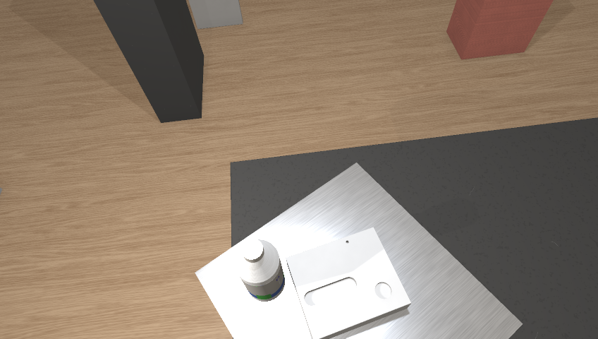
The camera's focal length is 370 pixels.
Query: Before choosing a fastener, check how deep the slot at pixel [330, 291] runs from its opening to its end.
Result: 0.8 cm
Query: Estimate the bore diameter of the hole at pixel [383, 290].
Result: 2.6 cm
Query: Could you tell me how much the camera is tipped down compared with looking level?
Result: 57°
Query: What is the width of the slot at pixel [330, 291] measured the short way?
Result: 2.3 cm
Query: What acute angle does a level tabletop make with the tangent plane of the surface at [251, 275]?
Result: 56°
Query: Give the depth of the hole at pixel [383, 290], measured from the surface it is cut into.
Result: 0.4 cm
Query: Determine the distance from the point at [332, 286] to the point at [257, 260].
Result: 15.5 cm
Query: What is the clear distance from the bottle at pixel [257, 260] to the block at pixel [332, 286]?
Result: 1.0 cm
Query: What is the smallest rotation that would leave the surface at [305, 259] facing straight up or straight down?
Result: 0°
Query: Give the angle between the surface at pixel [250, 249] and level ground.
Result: 0°
